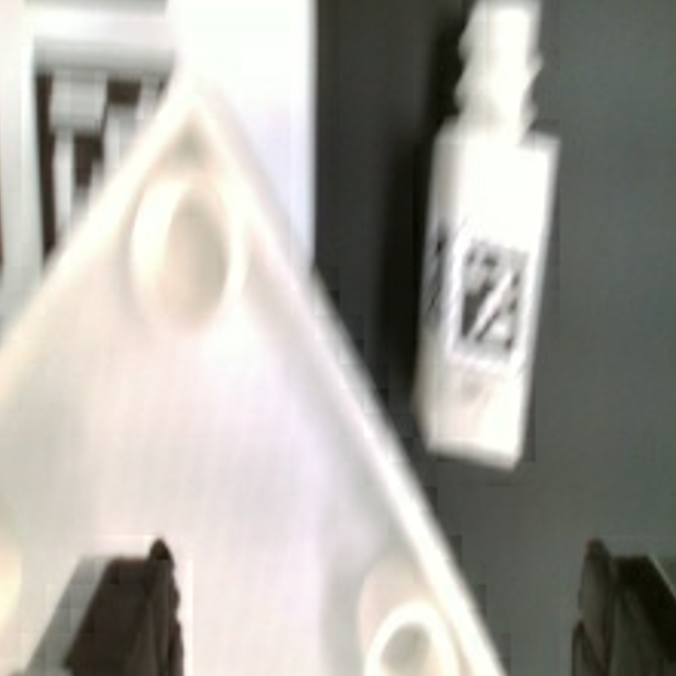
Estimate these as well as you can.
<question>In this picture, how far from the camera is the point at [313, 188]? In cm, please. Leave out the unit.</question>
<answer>18.0</answer>
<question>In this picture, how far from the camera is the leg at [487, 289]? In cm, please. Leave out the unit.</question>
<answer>15.8</answer>
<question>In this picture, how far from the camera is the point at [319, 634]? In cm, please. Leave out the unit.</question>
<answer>20.0</answer>
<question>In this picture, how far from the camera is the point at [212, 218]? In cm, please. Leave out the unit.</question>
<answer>17.0</answer>
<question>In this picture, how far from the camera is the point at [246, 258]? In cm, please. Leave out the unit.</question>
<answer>18.0</answer>
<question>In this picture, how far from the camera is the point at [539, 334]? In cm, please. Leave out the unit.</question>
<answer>19.2</answer>
